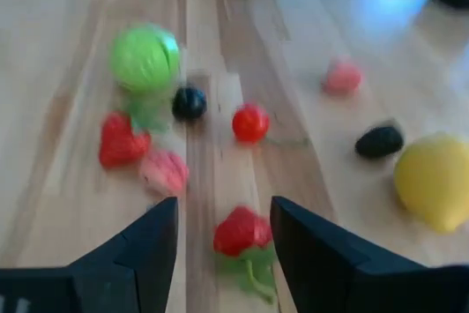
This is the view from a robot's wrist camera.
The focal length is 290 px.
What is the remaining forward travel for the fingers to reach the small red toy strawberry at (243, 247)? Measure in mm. 11 millimetres
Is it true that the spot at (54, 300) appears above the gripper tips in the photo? nope
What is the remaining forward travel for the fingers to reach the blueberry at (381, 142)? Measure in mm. 78 millimetres
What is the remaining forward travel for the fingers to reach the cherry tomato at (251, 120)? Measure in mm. 85 millimetres
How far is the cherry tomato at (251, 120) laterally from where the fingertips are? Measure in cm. 2.2 centimetres to the right
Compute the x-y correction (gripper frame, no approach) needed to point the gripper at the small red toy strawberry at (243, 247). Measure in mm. 9 millimetres to the right, then 27 millimetres down
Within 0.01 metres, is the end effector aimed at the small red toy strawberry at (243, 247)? nope
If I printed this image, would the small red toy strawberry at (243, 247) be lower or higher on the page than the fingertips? lower
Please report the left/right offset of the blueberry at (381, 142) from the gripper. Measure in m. 0.104 metres to the right
